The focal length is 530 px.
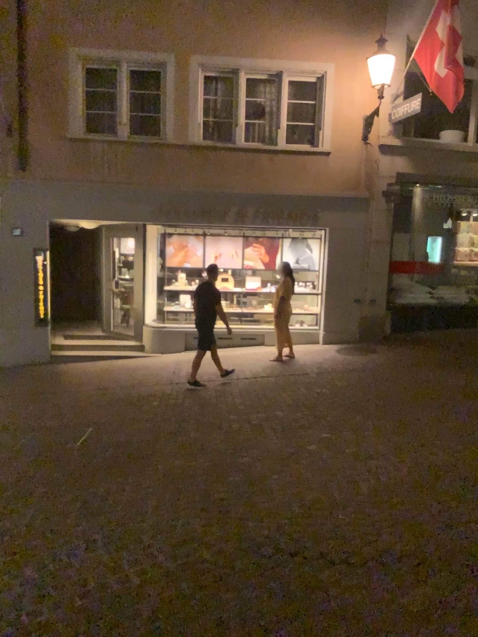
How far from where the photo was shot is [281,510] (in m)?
3.56

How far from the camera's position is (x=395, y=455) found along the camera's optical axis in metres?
4.43

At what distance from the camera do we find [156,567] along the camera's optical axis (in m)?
2.93

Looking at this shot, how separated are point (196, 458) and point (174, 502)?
2.95ft

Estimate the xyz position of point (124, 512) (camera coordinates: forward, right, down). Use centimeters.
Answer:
(362, -77, 137)

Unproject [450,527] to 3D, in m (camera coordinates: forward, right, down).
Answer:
(3.22, 1.28, 1.31)

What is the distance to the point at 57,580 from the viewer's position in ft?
9.35

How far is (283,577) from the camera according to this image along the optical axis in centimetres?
278

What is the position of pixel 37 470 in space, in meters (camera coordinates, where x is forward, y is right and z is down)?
(4.51, -1.70, 1.34)

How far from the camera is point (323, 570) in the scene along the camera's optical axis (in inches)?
112

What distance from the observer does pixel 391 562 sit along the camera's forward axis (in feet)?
9.42

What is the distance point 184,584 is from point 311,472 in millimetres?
1664

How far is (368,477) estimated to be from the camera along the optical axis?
4012mm

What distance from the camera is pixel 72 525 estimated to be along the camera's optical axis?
3475 millimetres
